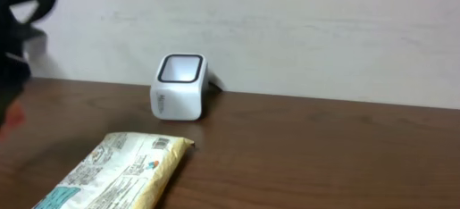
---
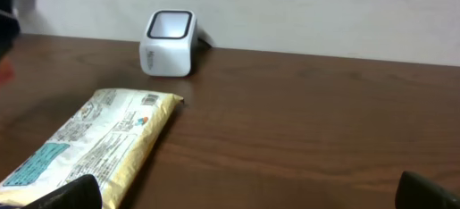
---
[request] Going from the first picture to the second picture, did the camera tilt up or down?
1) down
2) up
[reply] 1)
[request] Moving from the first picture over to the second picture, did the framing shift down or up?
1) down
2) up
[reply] 1)
